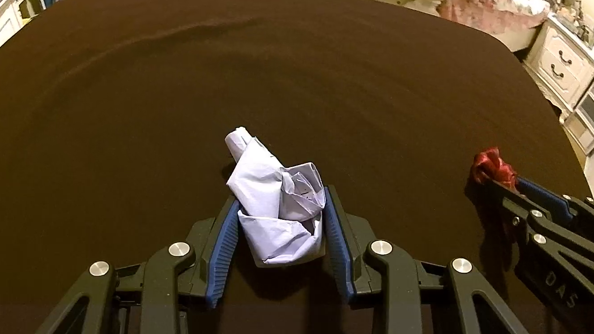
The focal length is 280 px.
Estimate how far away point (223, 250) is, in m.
0.09
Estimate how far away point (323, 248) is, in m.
0.11
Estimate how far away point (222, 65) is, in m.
0.20
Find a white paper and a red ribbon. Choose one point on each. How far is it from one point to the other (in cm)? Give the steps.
White paper: at (281, 200), depth ≈ 11.0 cm
Red ribbon: at (488, 166), depth ≈ 13.8 cm
Offset across the image ≈ 13.4 cm
Depth offset = 13.8 − 11.0 = 2.8 cm
Straight-line distance = √(offset across the image² + depth offset²) = √(13.4² + 2.8²) = 13.7 cm
